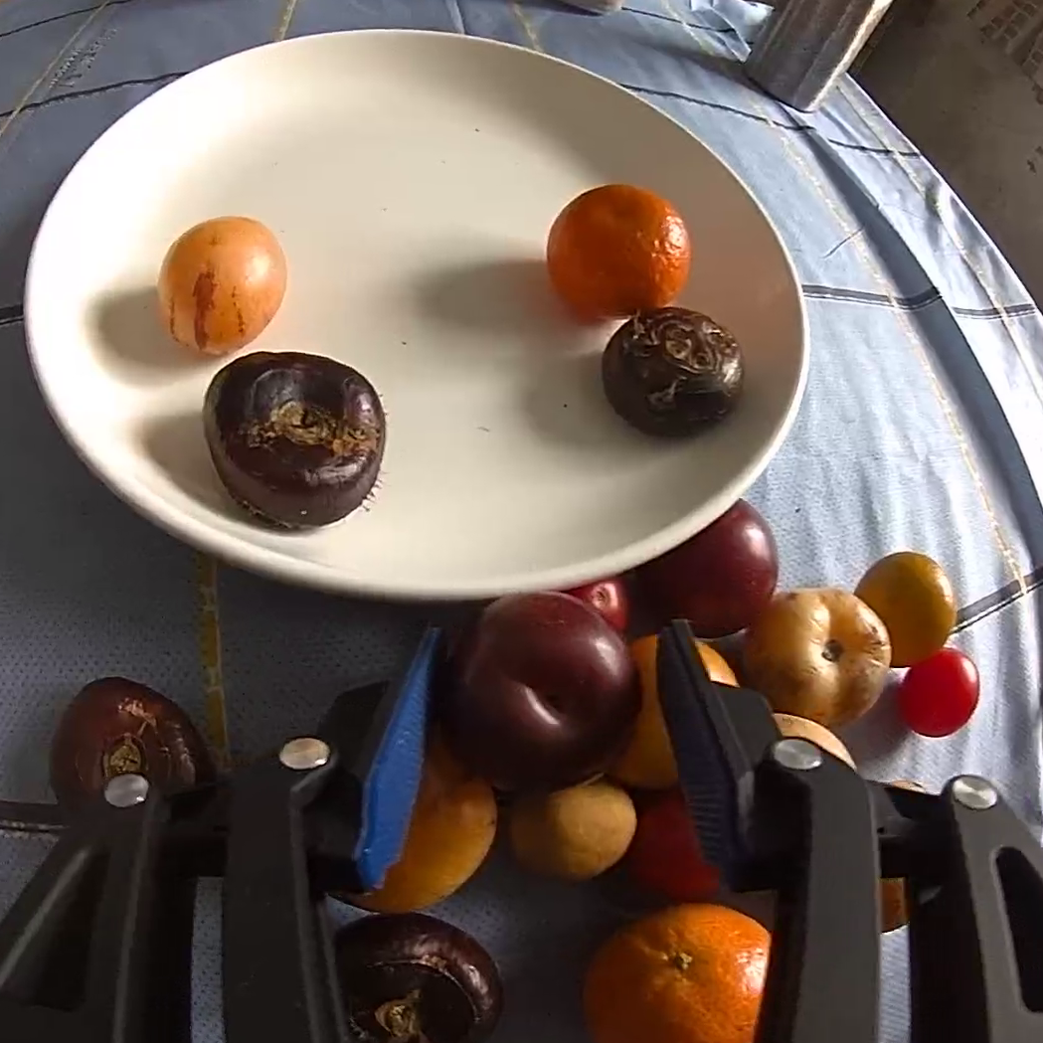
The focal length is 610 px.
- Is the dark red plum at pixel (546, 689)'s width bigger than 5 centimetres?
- nope
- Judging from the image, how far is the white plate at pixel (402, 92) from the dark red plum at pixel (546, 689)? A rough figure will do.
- I get 25 centimetres.
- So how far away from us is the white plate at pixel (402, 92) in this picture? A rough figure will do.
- About 22 centimetres.
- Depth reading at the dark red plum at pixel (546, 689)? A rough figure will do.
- Close to 10 centimetres.
